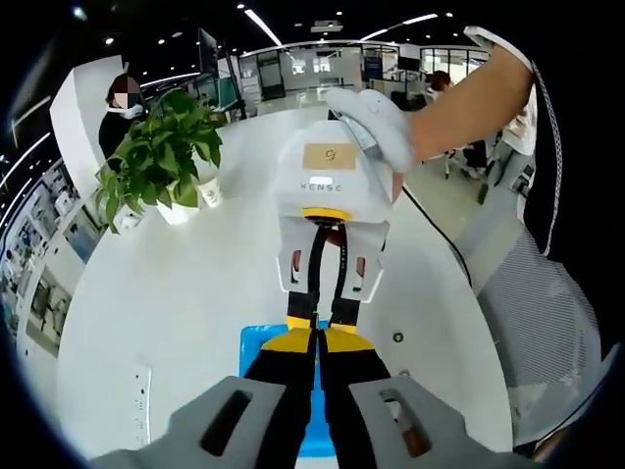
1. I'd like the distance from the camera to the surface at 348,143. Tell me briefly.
Looks like 94 mm.
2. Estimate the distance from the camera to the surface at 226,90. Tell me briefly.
Close to 1167 mm.
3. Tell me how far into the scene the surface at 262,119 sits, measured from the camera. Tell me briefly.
Roughly 1266 mm from the viewpoint.
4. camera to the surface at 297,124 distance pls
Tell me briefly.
1010 mm or so.
